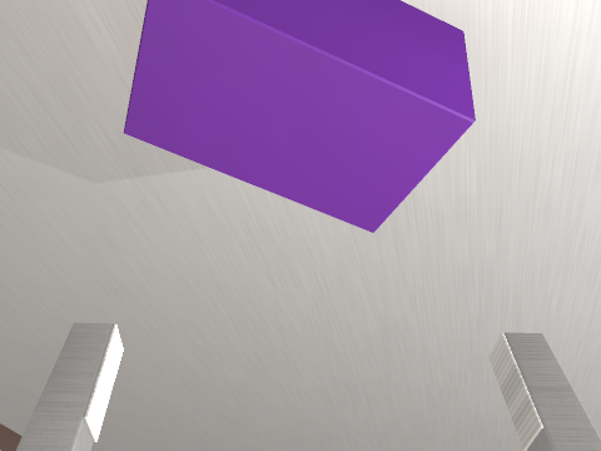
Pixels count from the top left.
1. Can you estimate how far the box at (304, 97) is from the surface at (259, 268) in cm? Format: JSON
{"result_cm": 22.8}
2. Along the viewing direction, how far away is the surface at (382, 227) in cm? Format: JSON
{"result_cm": 34.4}
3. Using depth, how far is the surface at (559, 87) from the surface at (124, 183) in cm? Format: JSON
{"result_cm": 27.0}
